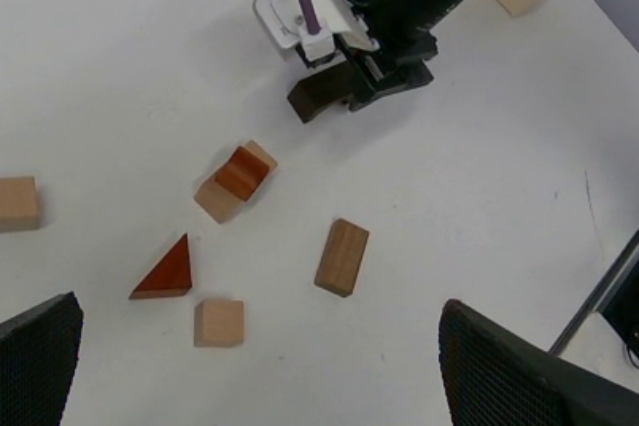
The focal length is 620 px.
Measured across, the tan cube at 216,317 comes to 3.5cm.
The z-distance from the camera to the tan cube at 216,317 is 44.5cm.
